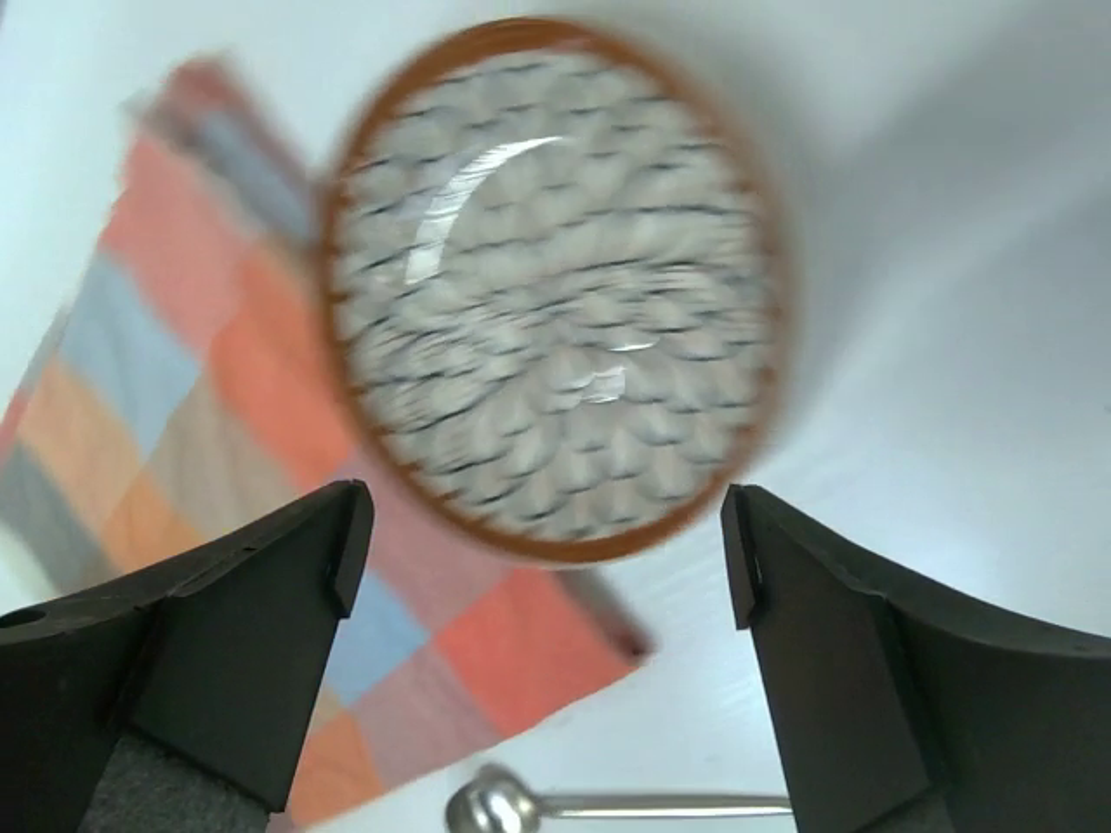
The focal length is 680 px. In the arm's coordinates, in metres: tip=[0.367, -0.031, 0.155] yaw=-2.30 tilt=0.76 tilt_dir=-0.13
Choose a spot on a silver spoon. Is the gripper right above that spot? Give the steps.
Silver spoon: pixel (495, 802)
Where the gripper would land: (721, 380)
Error right in the image ≈ -0.107 m
Error up in the image ≈ -0.247 m
Image right, in the arm's axes = (cos(yaw), sin(yaw)) = (cos(-2.30), sin(-2.30)) = (-0.666, -0.746)
Image up, in the arm's axes = (-sin(yaw), cos(yaw)) = (0.746, -0.666)
Move = error right × image right + error up × image up = -0.107 × (-0.666, -0.746) + (-0.247) × (0.746, -0.666) = (-0.113, 0.244) m
New position = tip + move = (0.367, -0.031) + (-0.113, 0.244) = (0.254, 0.213) m
Distance to move = √((-0.113)² + 0.244²) = 0.269 m
Lined up (within 0.02 m)? 0.269 ≥ 0.02, so no
